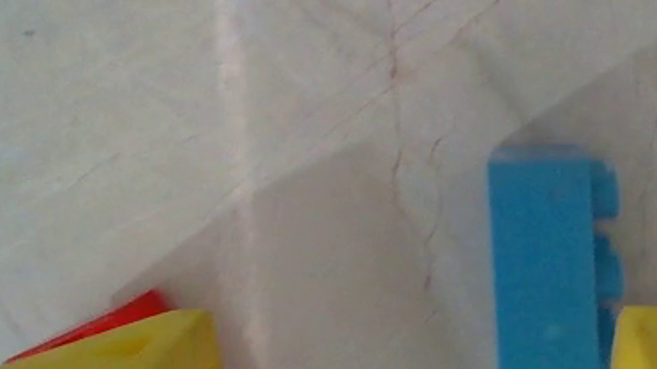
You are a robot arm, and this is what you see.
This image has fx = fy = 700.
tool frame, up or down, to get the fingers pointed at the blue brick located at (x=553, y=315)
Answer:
down
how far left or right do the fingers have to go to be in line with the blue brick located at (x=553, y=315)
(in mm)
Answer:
26 right
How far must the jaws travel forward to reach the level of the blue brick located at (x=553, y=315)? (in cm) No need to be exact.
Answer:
3
